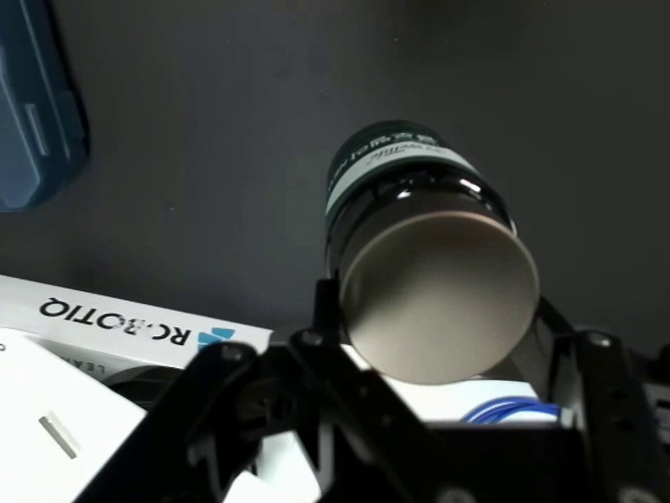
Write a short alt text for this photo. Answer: Gripper holding a dark, pale-lidded bottle
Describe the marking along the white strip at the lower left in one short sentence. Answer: It has the brand name ROBOTIQ in dark letters, upside down, beside a blue logo.
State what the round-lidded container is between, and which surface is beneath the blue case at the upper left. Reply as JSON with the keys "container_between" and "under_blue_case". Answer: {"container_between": "the gripper's fingers", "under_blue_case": "the dark tabletop"}
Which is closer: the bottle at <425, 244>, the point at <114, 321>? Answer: bottle
